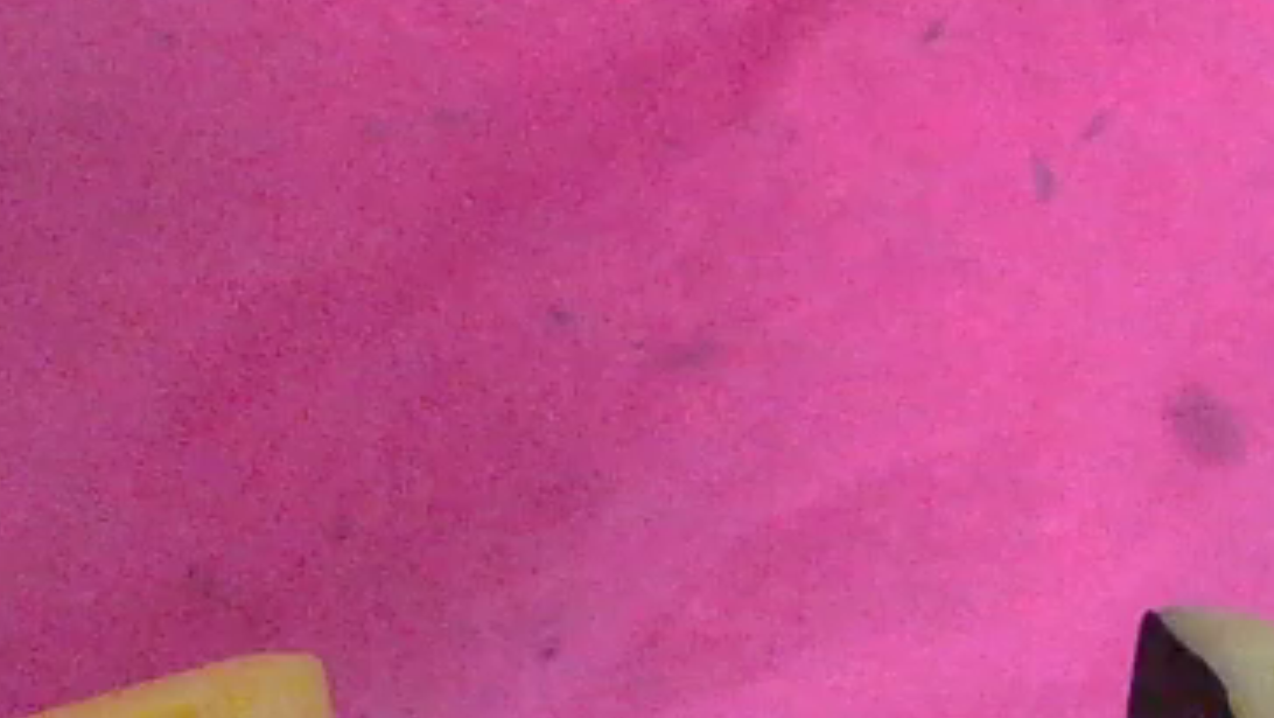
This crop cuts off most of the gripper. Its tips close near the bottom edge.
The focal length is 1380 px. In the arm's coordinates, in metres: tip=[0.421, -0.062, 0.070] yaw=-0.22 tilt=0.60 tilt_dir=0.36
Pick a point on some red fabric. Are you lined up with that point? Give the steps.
Red fabric: at (663, 47)
Where the gripper would land if it went straight down: (462, 452)
Error right in the image: about 0.024 m
Error up in the image: about 0.041 m
Image right, in the arm's axes = (cos(yaw), sin(yaw)) = (cos(-0.22), sin(-0.22)) = (0.976, -0.218)
Image up, in the arm's axes = (-sin(yaw), cos(yaw)) = (0.218, 0.976)
Move = error right * image right + error up * image up = 0.024 * (0.976, -0.218) + 0.041 * (0.218, 0.976) = (0.032, 0.035) m
Goal = tip + move = (0.421, -0.062) + (0.032, 0.035) = (0.453, -0.027) m
Length of the move = sqrt(0.032^2 + 0.035^2) = 0.047 m
Lined up (within 0.02 m)? 0.047 >= 0.02, so no
